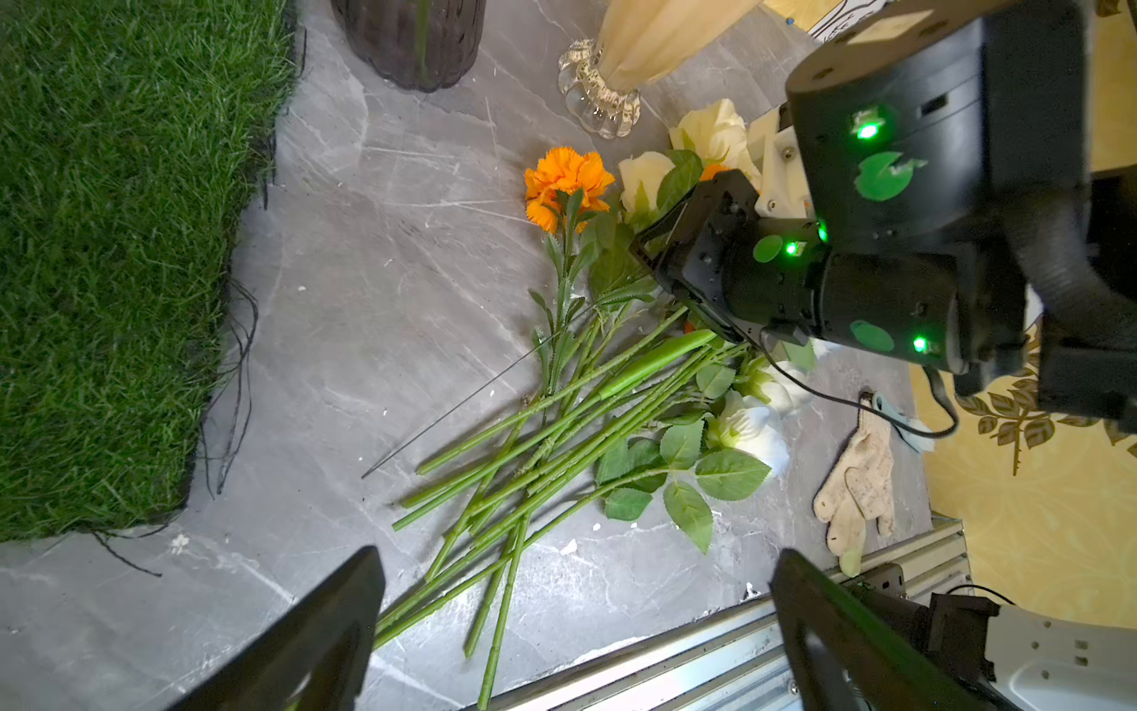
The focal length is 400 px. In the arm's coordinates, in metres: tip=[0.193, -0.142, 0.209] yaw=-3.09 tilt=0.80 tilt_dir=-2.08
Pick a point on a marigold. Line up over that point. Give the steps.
Marigold: at (569, 185)
Where the gripper would land: (431, 475)
Gap right in the image: about 0.087 m
Gap up in the image: about 0.205 m
Image right, in the arm's axes = (cos(yaw), sin(yaw)) = (cos(-3.09), sin(-3.09)) = (-0.999, -0.052)
Image up, in the arm's axes = (-sin(yaw), cos(yaw)) = (0.052, -0.999)
Move = gap right * image right + gap up * image up = 0.087 * (-0.999, -0.052) + 0.205 * (0.052, -0.999) = (-0.076, -0.209) m
Goal = tip + move = (0.193, -0.142) + (-0.076, -0.209) = (0.117, -0.351) m
Length of the move = sqrt((-0.076)^2 + (-0.209)^2) = 0.222 m
Lined up before the move (within 0.02 m)? 0.222 >= 0.02, so no
